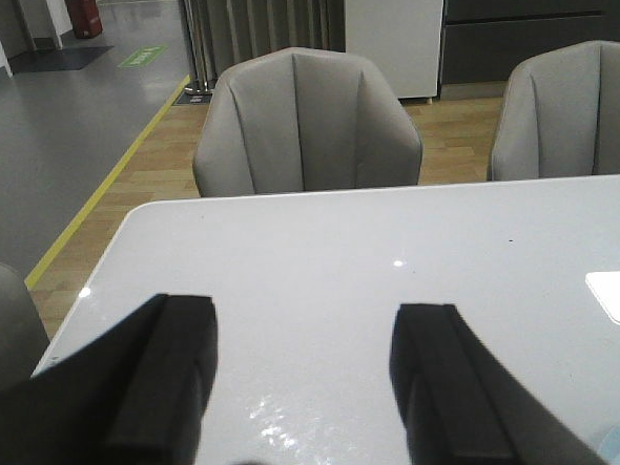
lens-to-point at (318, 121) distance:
114 cm
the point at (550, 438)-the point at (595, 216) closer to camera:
The point at (550, 438)
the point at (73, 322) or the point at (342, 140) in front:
The point at (73, 322)
